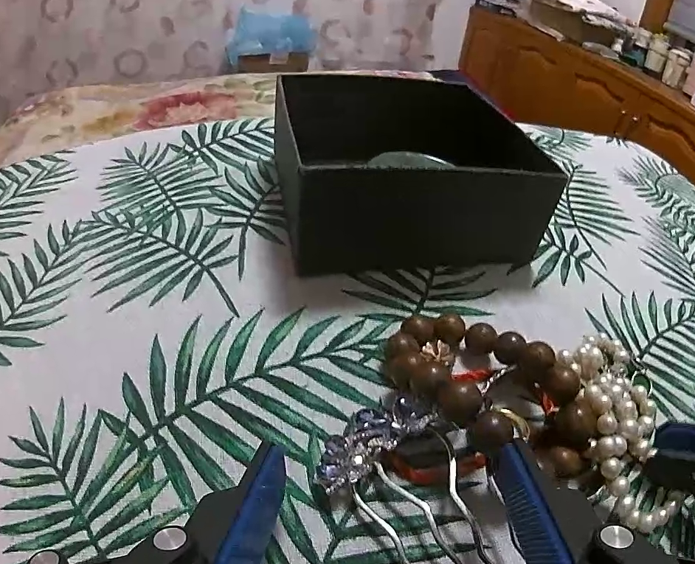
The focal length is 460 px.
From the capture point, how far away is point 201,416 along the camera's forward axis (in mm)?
152

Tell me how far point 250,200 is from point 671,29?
2110 mm

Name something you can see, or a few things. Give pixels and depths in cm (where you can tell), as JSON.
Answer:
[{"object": "pearl necklace", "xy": [613, 416]}, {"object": "black open box", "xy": [417, 180], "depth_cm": 18.2}, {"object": "floral cover", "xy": [137, 103], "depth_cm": 109.5}]

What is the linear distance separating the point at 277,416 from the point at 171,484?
4.5 centimetres

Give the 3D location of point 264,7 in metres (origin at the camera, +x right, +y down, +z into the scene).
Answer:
(-0.399, -1.247, 1.758)

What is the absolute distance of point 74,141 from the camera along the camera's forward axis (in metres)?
0.91

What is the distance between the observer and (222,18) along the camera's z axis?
5.666ft

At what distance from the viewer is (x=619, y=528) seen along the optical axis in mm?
64

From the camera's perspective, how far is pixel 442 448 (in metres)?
0.15

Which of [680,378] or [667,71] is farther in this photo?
[667,71]

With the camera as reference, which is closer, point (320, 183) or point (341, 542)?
point (341, 542)

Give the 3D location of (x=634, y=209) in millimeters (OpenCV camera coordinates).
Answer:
(226, -65, 308)

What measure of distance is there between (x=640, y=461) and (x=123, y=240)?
26.4 centimetres

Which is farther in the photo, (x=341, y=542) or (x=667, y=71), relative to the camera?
(x=667, y=71)

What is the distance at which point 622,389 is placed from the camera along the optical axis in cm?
14.9

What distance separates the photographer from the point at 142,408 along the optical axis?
15.1 centimetres

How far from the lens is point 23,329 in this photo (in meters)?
0.17
